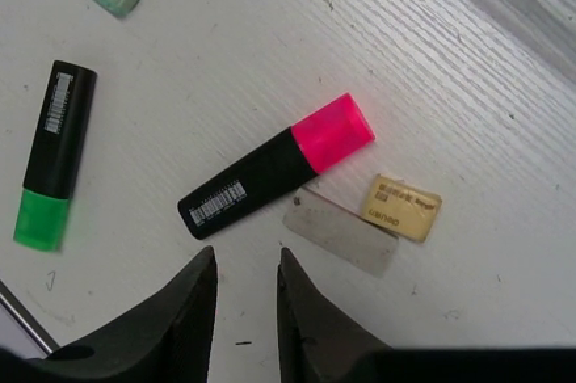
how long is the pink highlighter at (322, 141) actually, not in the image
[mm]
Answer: It comes to about 104 mm.
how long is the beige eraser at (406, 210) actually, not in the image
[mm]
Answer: It comes to about 32 mm.
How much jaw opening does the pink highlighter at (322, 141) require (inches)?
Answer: Around 1.0 in across.
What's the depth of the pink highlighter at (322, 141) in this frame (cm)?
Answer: It's about 24.1 cm away.
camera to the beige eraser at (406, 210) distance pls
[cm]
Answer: Approximately 23.9 cm.
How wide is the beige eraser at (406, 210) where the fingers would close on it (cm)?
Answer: Around 2.2 cm across.
